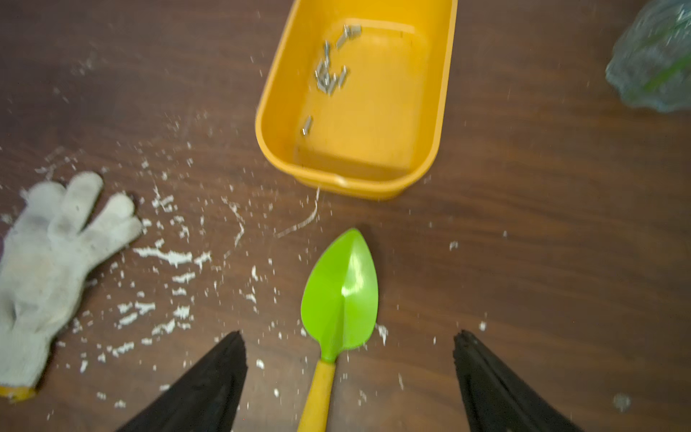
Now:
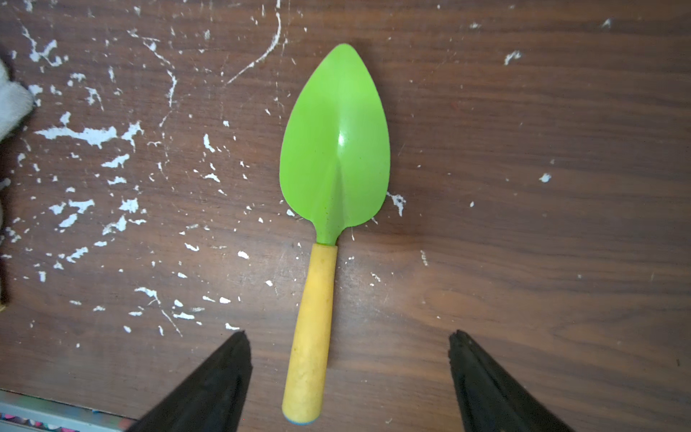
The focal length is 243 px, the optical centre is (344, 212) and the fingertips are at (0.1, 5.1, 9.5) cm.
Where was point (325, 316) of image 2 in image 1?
[321, 427]
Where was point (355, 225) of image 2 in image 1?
[350, 348]
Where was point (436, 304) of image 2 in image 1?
[410, 426]
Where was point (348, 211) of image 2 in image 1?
[347, 335]
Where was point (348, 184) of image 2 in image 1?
[348, 314]
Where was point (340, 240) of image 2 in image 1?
[338, 360]
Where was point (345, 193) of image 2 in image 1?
[346, 320]
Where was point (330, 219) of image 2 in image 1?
[333, 340]
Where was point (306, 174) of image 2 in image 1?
[320, 306]
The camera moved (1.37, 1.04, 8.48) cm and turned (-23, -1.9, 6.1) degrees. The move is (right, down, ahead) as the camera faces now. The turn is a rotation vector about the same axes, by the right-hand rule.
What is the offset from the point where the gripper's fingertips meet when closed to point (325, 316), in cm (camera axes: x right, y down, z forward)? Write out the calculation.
Match in image 1: (321, 427)
Lens distortion: small, but non-square pixels can throw off triangulation
Depth ≈ 15.8 cm
Right of the camera ≈ -1.3 cm
Down from the camera ≈ 6.3 cm
Offset = (right, down, depth) − fingertips = (-1.3, 6.3, 15.8) − (0.1, 5.1, 9.5) = (-1.4, 1.2, 6.3) cm
Between the fingers? no
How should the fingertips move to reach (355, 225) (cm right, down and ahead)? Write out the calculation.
Match in image 1: (350, 348)
Lens distortion: small, but non-square pixels can throw off triangulation
Depth ≈ 16.1 cm
Right of the camera = (x − centre x) × depth ÷ focal length = (355 − 344) × 16.1 ÷ 243 = 0.7 cm
Down from the camera = (y − centre y) × depth ÷ focal length = (225 − 212) × 16.1 ÷ 243 = 0.9 cm
Offset = (right, down, depth) − fingertips = (0.7, 0.9, 16.1) − (0.1, 5.1, 9.5) = (0.6, -4.2, 6.6) cm
Between the fingers? no
